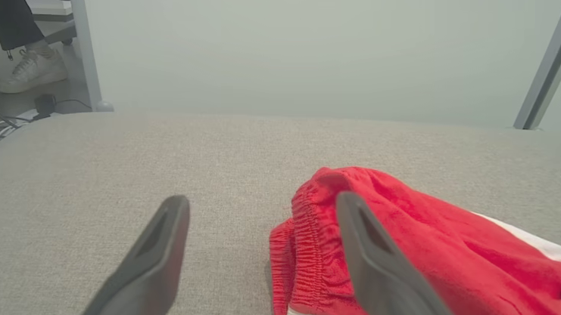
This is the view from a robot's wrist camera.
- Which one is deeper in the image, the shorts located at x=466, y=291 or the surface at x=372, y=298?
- The shorts located at x=466, y=291.
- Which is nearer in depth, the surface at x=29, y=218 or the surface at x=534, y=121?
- The surface at x=29, y=218.
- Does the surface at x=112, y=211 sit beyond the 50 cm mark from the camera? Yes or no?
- No.
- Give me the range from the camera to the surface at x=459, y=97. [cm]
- About 86.6 cm.
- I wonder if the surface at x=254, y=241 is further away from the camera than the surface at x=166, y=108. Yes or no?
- No.
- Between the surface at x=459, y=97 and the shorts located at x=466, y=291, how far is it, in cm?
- About 77.2 cm.
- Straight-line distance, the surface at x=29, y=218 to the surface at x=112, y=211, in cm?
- About 7.2 cm.
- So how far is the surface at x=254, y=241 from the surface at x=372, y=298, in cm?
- About 23.3 cm.
